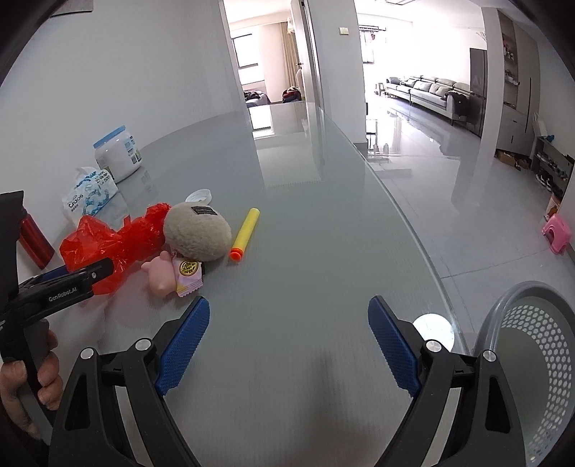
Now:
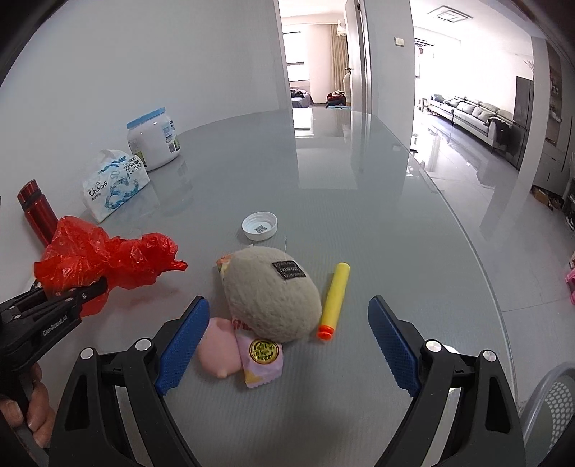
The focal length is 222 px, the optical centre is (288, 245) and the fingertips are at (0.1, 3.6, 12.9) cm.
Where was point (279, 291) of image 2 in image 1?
[193, 220]
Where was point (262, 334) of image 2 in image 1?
[185, 253]
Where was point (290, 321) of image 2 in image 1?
[200, 238]
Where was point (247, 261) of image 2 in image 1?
[176, 208]
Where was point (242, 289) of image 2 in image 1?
[170, 223]
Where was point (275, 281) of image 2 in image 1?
[191, 215]
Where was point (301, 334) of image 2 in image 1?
[212, 251]
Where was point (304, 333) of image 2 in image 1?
[215, 251]
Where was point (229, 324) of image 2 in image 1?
[168, 256]
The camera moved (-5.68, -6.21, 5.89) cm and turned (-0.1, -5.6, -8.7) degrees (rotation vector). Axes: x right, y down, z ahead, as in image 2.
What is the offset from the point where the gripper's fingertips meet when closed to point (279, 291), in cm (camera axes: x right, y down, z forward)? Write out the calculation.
Same point in image 1: (193, 220)
Lens distortion: small
Without the rotation = (193, 220) rotated by (0.1, 5.6, 8.7) degrees = (222, 208)
Shift in y = 208 - 291 = -83 px
Pixels from centre = 208 - 245 = -37 px
Depth = (focal length * move down - pixels from centre * move ahead) / shift = (222 * (-6.21) - (-37) * 5.89) / (-83) = (-1378.62 - (-217.93)) / (-83) = -1160.69 / (-83) = 14.0 cm
Right of the camera = (x - centre x) * depth / focal length = (279 - 288) * 14.0 / 222 = -0.6 cm
Down from the camera = (y - centre y) * depth / focal length = (291 - 245) * 14.0 / 222 = 2.9 cm
From the fingertips = (right, down, depth) - fingertips = (-0.6, 2.9, 14.0) - (0.1, 3.6, 12.9) = (-0.7, -0.7, 1.1) cm
Between the fingers? maybe
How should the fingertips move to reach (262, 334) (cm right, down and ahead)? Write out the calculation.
Same point in image 1: (185, 253)
Lens distortion: small
Without the rotation = (185, 253) rotated by (0.1, 5.6, 8.7) degrees = (210, 239)
Shift in y = 239 - 334 = -95 px
Pixels from centre = 239 - 245 = -6 px
Depth = (focal length * move down - pixels from centre * move ahead) / shift = (222 * (-6.21) - (-6) * 5.89) / (-95) = (-1378.62 - (-35.34)) / (-95) = -1343.28 / (-95) = 14.1 cm
Right of the camera ~ -1.8 cm
Down from the camera ~ 6.0 cm
From the fingertips = (right, down, depth) - fingertips = (-1.8, 6.0, 14.1) - (0.1, 3.6, 12.9) = (-1.9, 2.4, 1.2) cm
Between the fingers? no
